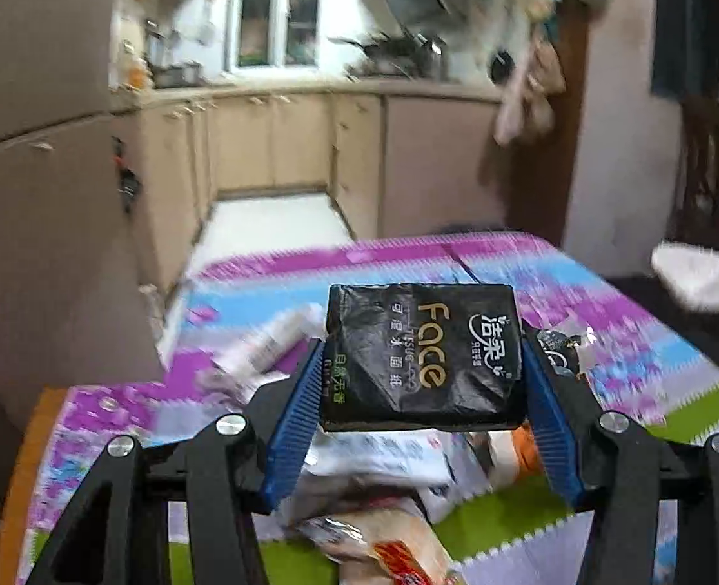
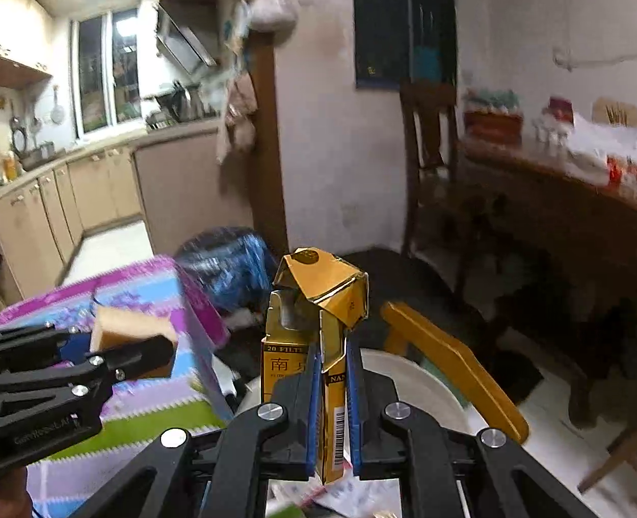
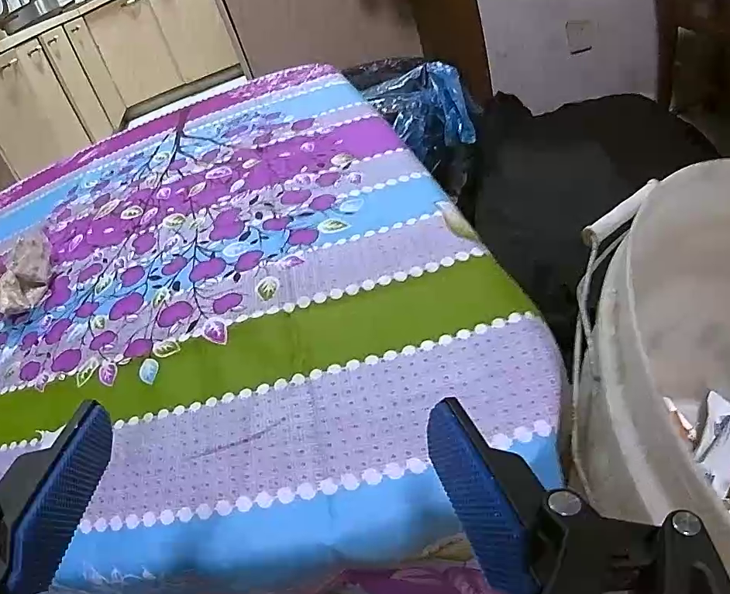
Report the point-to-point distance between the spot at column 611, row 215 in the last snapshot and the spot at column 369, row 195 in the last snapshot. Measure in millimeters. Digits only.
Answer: 156
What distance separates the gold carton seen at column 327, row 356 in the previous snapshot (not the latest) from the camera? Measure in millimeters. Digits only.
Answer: 109
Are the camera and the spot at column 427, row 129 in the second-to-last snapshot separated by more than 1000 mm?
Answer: yes
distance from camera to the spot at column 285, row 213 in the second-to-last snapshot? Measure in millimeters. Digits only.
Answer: 1289
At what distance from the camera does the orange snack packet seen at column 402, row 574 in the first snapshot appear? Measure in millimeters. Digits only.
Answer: 168
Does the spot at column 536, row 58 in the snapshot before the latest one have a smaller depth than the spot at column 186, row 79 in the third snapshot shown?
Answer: yes
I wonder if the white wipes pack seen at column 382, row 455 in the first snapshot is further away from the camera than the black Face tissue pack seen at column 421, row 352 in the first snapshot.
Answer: yes
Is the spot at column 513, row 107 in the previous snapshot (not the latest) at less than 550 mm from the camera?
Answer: no
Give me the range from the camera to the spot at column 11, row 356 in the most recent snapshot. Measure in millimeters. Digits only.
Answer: 266
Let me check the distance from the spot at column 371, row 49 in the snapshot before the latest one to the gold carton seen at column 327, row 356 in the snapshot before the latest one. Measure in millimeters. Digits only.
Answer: 1483
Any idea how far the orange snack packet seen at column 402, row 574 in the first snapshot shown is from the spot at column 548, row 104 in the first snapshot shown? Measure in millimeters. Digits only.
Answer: 1301
